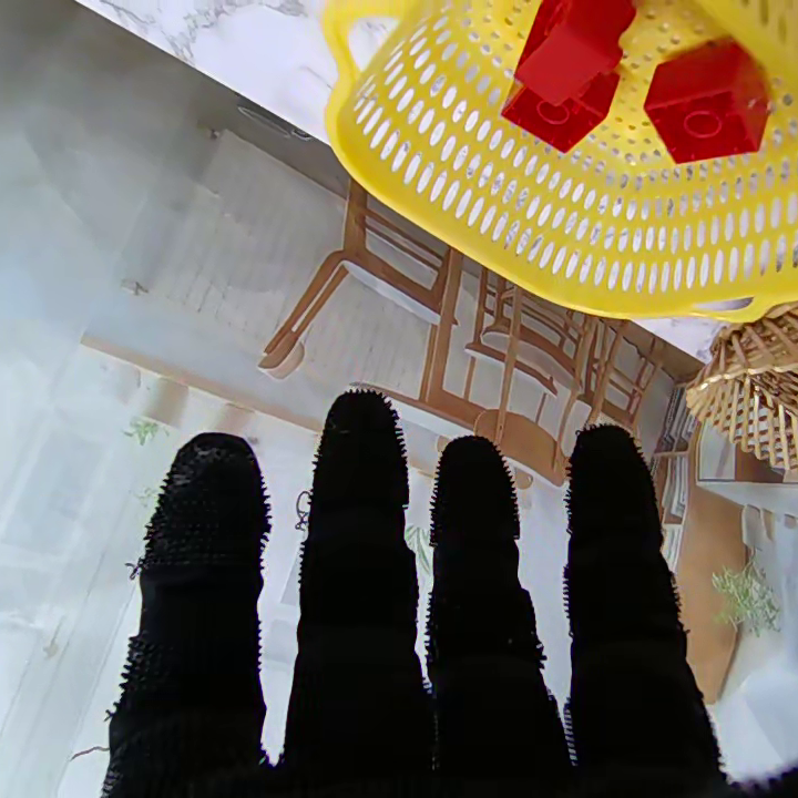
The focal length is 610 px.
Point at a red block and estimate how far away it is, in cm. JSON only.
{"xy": [708, 98], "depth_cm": 20.2}
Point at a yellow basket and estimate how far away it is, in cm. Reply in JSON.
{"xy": [635, 236], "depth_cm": 27.8}
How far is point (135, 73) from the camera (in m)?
0.540
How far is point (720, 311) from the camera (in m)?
0.250
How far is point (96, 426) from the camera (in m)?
0.496
